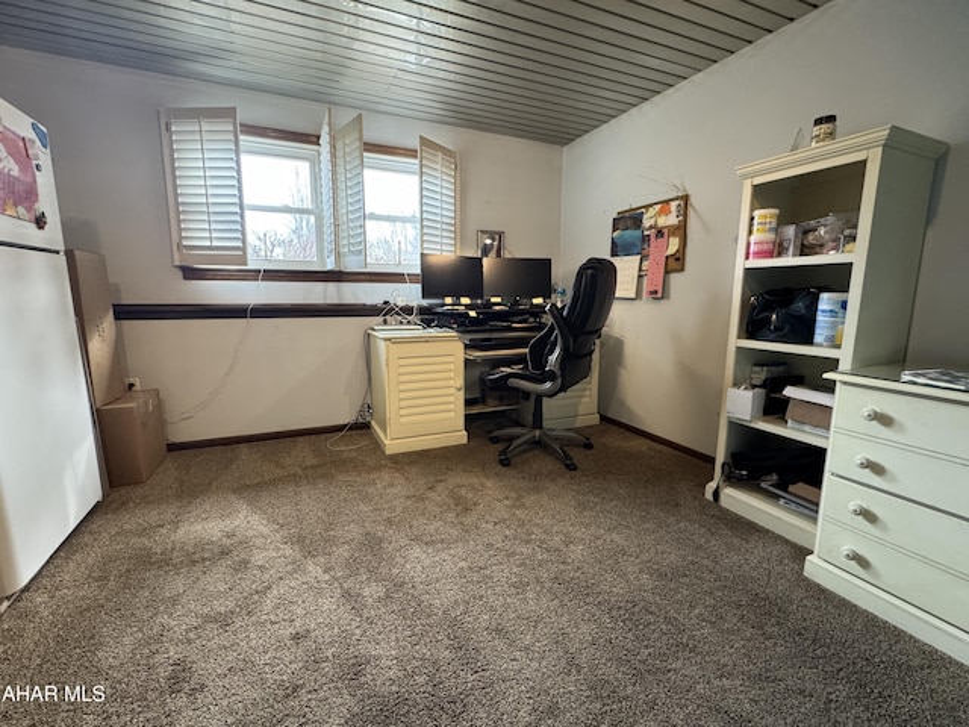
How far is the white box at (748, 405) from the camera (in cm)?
195.1
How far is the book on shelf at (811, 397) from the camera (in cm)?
172.1
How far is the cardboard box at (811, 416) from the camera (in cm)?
174.2
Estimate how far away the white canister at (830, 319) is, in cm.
163.9
